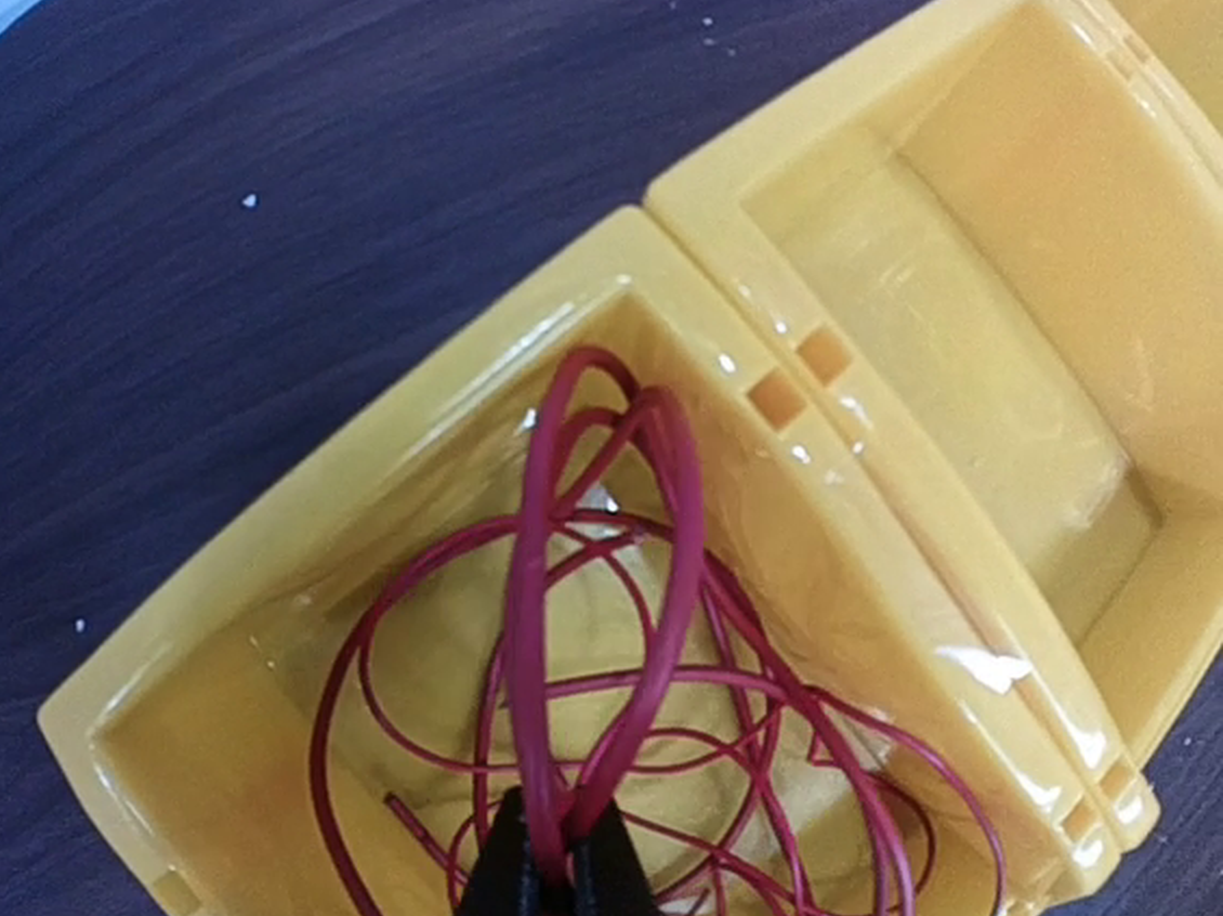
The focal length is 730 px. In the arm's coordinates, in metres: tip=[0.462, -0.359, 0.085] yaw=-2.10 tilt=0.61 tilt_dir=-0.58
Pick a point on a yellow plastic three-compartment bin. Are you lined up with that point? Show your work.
Yellow plastic three-compartment bin: pixel (923, 295)
Spot straight below the gripper: (545, 726)
Error right in the image ≈ 0.103 m
Error up in the image ≈ 0.108 m
Image right, in the arm's axes = (cos(yaw), sin(yaw)) = (cos(-2.10), sin(-2.10)) = (-0.505, -0.863)
Image up, in the arm's axes = (-sin(yaw), cos(yaw)) = (0.863, -0.505)
Move = error right × image right + error up × image up = 0.103 × (-0.505, -0.863) + 0.108 × (0.863, -0.505) = (0.041, -0.143) m
Goal = tip + move = (0.462, -0.359) + (0.041, -0.143) = (0.503, -0.502) m
Length of the move = √(0.041² + (-0.143)²) = 0.149 m
Lined up (within 0.02 m)? 0.149 ≥ 0.02, so no
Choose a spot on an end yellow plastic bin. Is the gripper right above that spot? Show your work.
End yellow plastic bin: pixel (966, 226)
Spot straight below the gripper: (545, 726)
Error right in the image ≈ 0.121 m
Error up in the image ≈ 0.130 m
Image right, in the arm's axes = (cos(yaw), sin(yaw)) = (cos(-2.10), sin(-2.10)) = (-0.505, -0.863)
Image up, in the arm's axes = (-sin(yaw), cos(yaw)) = (0.863, -0.505)
Move = error right × image right + error up × image up = 0.121 × (-0.505, -0.863) + 0.130 × (0.863, -0.505) = (0.051, -0.170) m
Goal = tip + move = (0.462, -0.359) + (0.051, -0.170) = (0.513, -0.529) m
Length of the move = √(0.051² + (-0.170)²) = 0.177 m
Lined up (within 0.02 m)? 0.177 ≥ 0.02, so no
